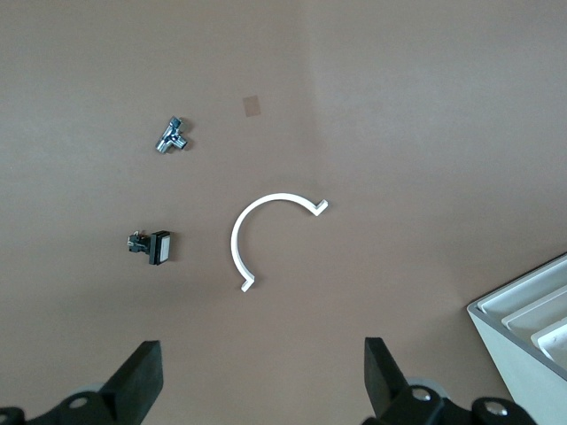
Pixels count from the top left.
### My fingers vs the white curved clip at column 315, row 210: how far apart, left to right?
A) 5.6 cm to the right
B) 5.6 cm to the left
A

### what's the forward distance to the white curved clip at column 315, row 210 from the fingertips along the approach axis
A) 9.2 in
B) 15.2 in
B

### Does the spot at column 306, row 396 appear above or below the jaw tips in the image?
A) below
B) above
A

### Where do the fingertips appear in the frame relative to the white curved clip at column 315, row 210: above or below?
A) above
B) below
B

